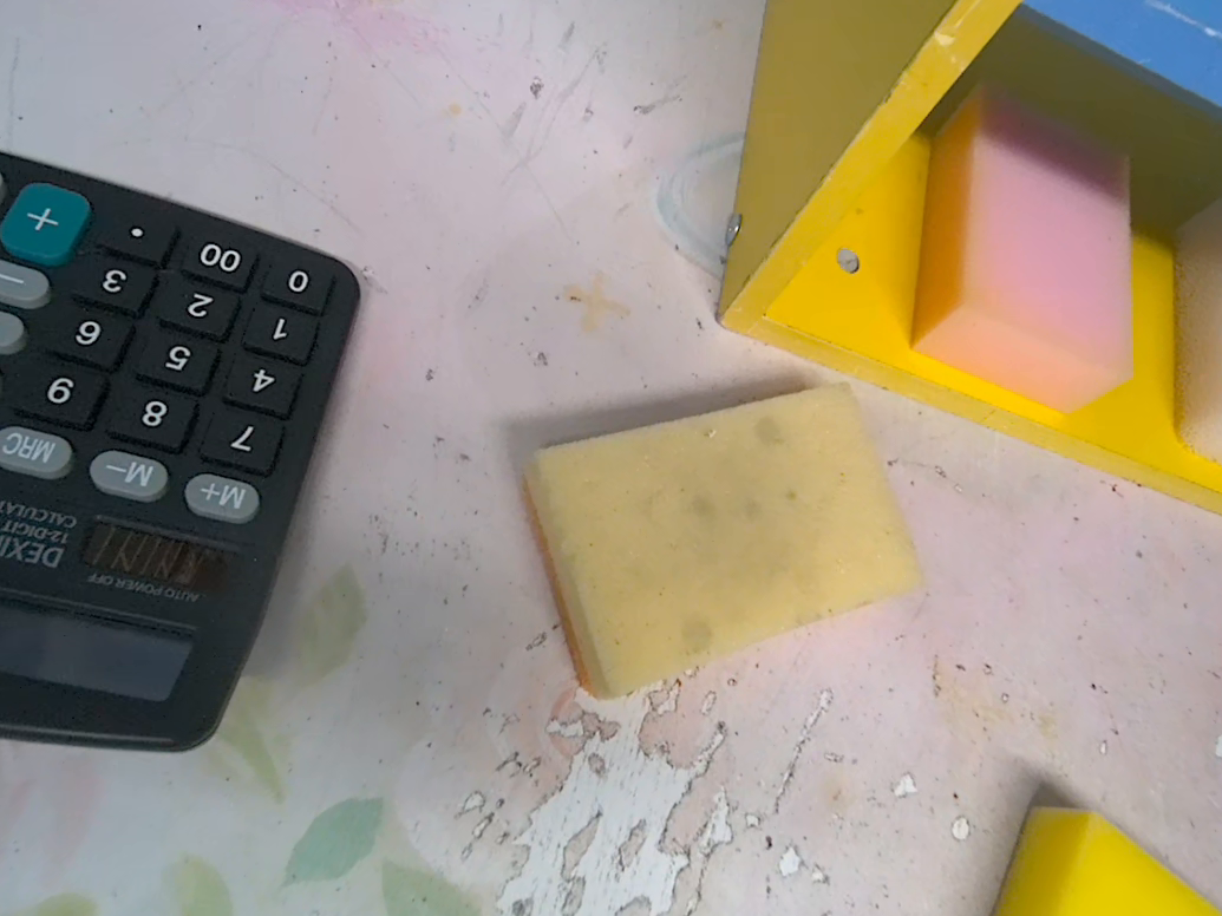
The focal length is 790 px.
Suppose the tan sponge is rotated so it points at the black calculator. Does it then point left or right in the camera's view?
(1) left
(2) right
(1) left

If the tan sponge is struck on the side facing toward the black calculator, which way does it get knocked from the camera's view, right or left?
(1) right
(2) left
(1) right

